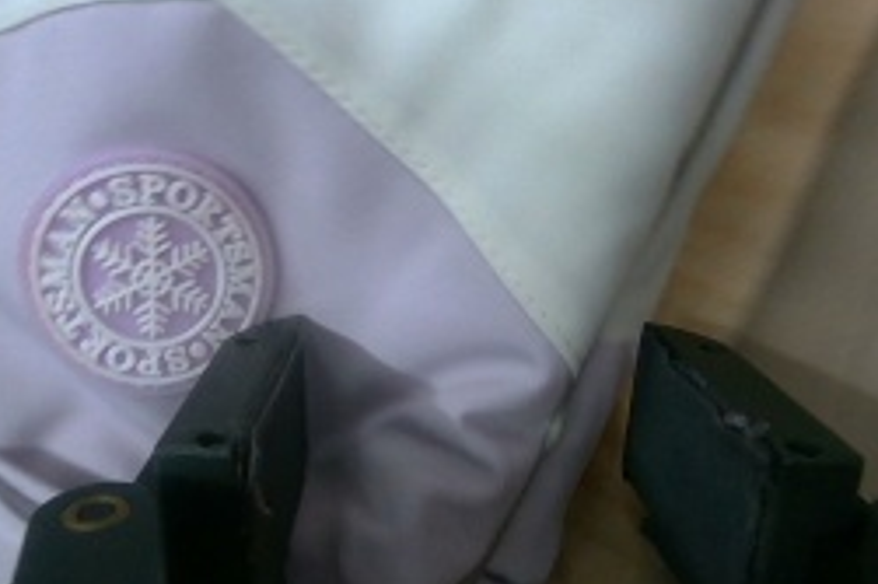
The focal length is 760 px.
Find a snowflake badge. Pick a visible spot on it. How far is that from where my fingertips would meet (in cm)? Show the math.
Where the fingertips would meet: pixel (453, 407), depth ≈ 11.2 cm
Snowflake badge: pixel (148, 274), depth ≈ 10.3 cm
Ahead = object depth − fingertip depth = 10.3 − 11.2 = -0.9 cm
Right of the fingertips ≈ -4.2 cm
Down from the fingertips ≈ -1.9 cm
Total distance = √(ahead² + right² + down²) = √((-0.9)² + (-4.2)² + (-1.9)²) = 4.7 cm
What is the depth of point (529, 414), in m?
0.094
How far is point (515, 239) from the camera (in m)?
0.096
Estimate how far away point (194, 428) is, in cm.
7.6
